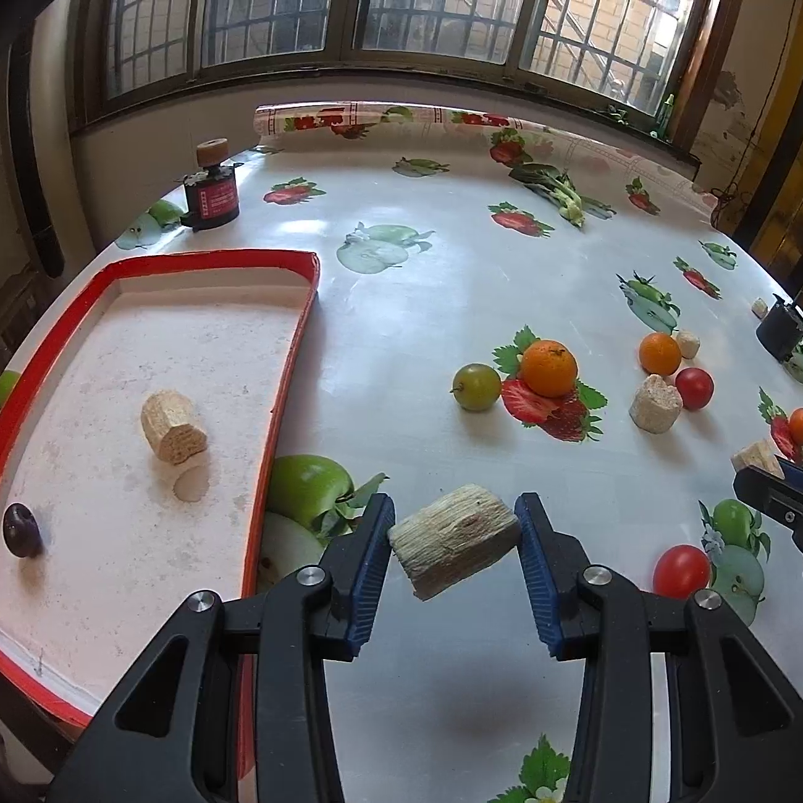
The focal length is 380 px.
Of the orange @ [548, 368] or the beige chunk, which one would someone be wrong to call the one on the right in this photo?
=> the beige chunk
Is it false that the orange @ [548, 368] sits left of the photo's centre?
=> yes
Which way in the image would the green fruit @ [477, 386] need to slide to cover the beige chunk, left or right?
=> left
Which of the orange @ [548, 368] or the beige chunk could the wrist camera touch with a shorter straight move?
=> the beige chunk
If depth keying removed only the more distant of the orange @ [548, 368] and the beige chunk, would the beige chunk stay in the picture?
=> yes
